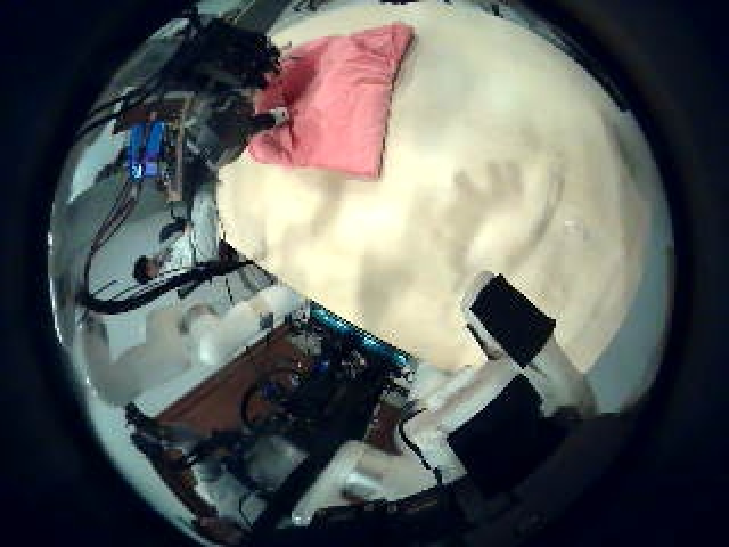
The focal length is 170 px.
Report the depth value at the point at (470, 176).
[A] 39.3 cm
[B] 18.6 cm
[C] 8.8 cm
[B] 18.6 cm
Who's farther from the camera here, the point at (354, 247) or the point at (404, 192)?
[A] the point at (354, 247)
[B] the point at (404, 192)
[A] the point at (354, 247)
Report the depth value at the point at (383, 222).
[A] 41.4 cm
[B] 26.9 cm
[C] 63.8 cm
[B] 26.9 cm
Looking at this photo, would you say the point at (513, 249) is nearer to the camera than the point at (295, 379)?
[A] No
[B] Yes
[B] Yes
Let me know whether the point at (251, 299) is farther from the camera than 20 cm.
[A] No
[B] Yes
[B] Yes
